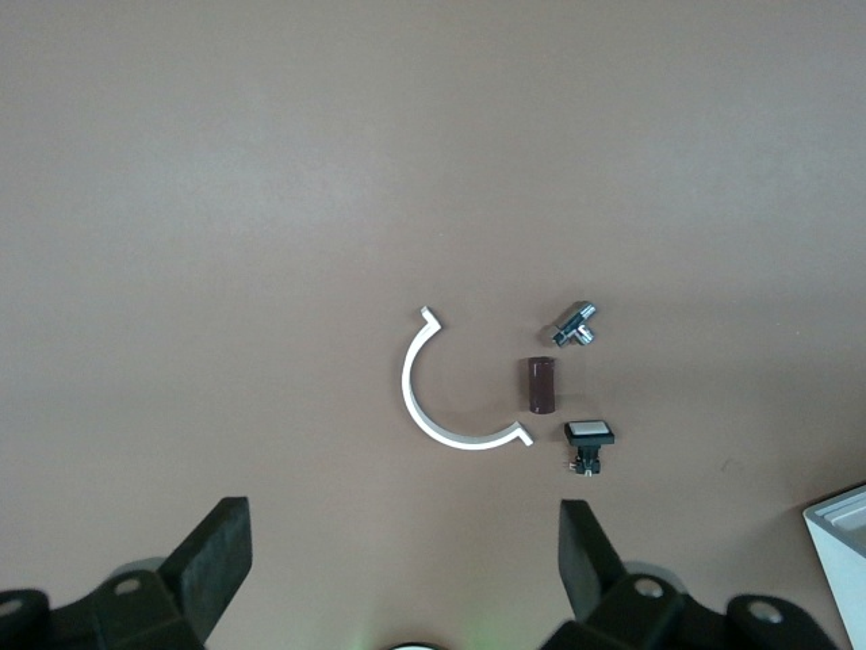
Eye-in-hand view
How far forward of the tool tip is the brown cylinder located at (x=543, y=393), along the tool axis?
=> 17 in.
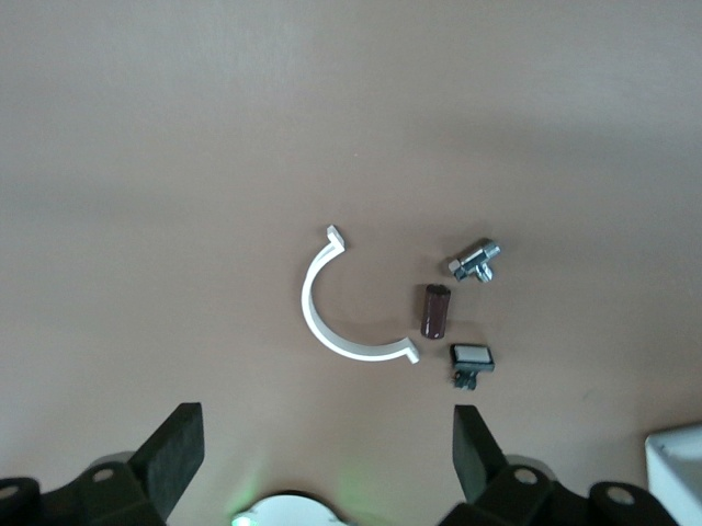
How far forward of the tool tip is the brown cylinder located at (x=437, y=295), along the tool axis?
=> 13 in.
